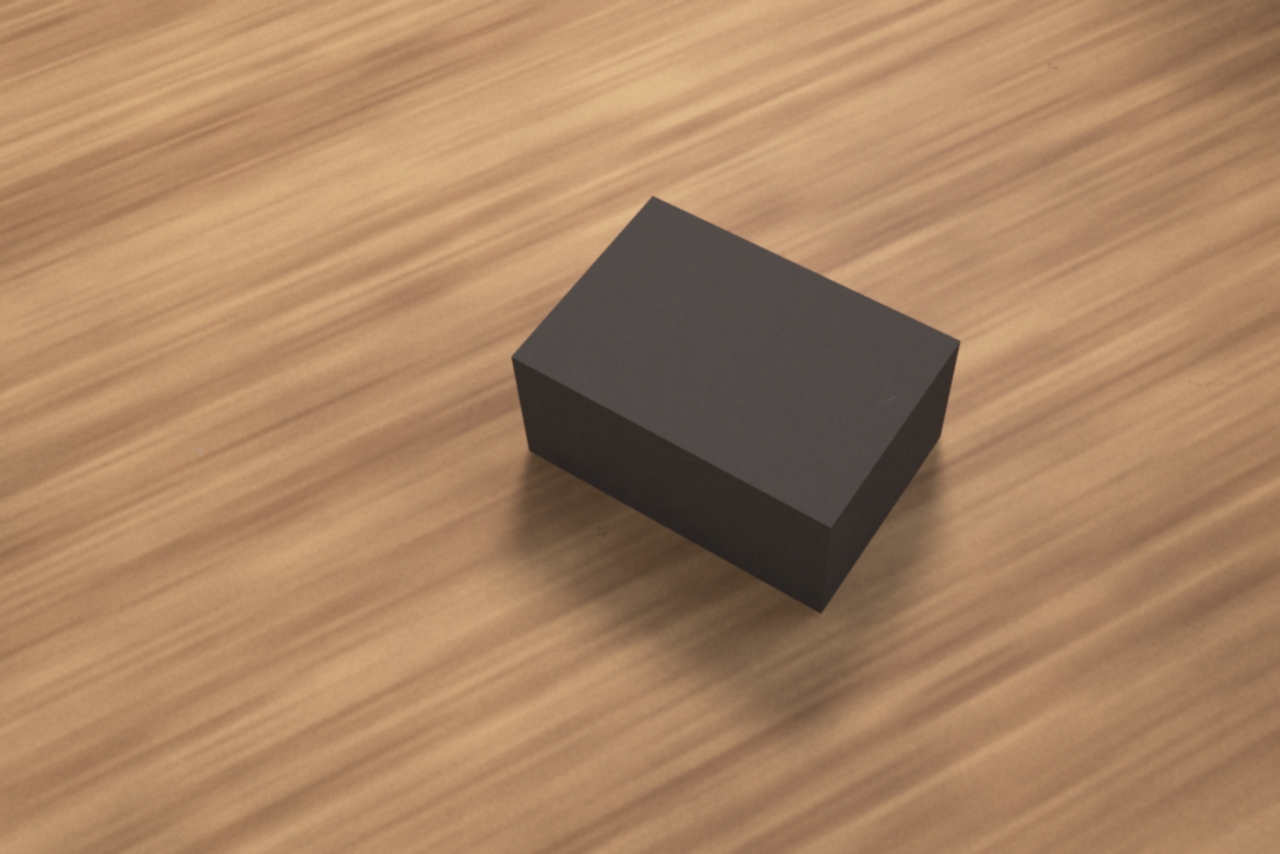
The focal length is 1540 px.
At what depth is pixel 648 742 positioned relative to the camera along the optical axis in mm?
259

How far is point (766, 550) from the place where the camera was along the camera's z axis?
0.871ft

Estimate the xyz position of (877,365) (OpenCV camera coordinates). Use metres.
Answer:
(0.041, -0.011, 0.264)

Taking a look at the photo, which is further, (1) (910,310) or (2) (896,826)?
(1) (910,310)

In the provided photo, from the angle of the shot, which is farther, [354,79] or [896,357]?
[354,79]

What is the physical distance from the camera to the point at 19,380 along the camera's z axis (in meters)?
0.308

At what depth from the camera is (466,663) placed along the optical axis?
0.269m

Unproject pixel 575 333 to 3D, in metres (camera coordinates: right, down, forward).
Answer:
(-0.011, -0.016, 0.271)

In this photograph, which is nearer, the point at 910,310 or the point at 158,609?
the point at 158,609

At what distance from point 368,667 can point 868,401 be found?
0.321ft

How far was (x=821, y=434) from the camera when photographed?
0.842 ft

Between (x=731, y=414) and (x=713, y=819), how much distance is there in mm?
67

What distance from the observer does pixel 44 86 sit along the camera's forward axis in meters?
0.356

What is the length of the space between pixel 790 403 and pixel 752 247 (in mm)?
35

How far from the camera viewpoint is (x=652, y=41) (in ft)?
1.165

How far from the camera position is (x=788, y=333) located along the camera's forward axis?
269mm
